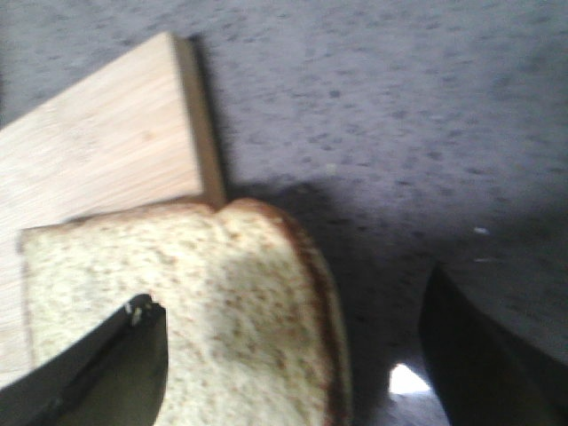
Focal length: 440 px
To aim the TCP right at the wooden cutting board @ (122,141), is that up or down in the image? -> up
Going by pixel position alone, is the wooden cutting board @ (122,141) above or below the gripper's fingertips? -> above
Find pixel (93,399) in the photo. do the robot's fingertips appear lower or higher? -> higher
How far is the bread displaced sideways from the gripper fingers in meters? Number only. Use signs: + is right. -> -0.016
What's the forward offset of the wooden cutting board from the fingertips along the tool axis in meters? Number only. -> 0.100
